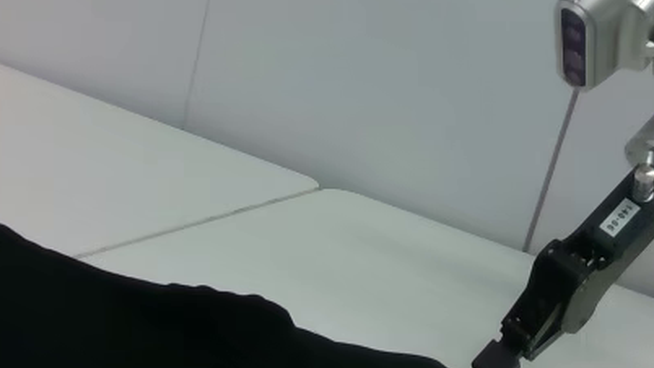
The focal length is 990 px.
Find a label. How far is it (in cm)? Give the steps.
Position in the image: (619, 219)
Opposite edges: (606, 231), (633, 203)
Apparent size = √((633 − 606)² + (231 − 203)²) = 39 px
Physical size ≈ 2.2 cm
Depth = focal length × physical size / apparent size = 990 × 2.2 / 39 = 55.8 cm
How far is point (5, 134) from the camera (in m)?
0.834
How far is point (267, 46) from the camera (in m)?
0.960
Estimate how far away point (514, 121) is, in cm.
87.9
